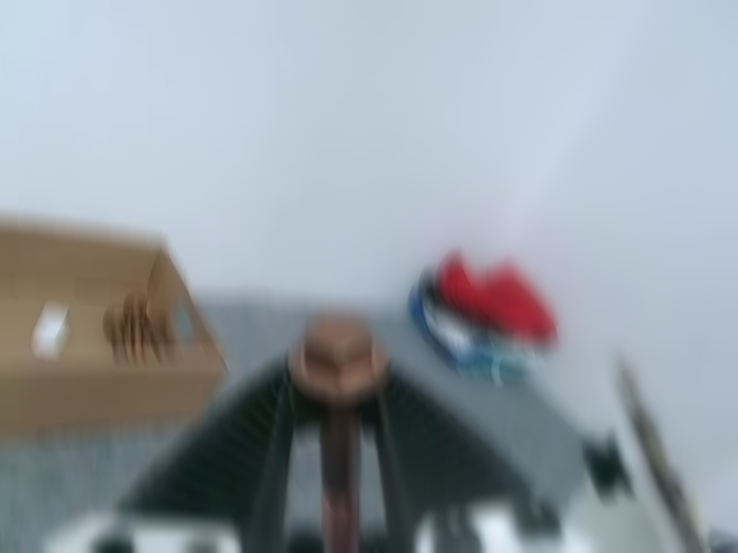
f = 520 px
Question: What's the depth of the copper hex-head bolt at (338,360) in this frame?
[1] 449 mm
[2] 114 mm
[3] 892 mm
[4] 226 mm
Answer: 2

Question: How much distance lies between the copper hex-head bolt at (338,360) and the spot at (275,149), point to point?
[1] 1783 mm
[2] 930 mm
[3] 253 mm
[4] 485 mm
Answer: 4

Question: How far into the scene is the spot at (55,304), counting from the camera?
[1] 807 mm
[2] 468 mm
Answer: 2

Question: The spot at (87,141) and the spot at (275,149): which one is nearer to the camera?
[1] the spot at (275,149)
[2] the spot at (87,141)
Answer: 2

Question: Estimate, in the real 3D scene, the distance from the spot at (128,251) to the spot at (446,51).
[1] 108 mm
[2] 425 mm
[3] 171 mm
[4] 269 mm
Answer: 2

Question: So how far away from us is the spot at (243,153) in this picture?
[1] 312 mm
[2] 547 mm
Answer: 2

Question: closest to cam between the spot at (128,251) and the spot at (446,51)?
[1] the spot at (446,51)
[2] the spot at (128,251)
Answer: 2

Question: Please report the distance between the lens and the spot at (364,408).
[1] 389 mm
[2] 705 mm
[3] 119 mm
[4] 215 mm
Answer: 3

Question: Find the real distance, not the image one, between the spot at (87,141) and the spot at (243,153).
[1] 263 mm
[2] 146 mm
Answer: 2

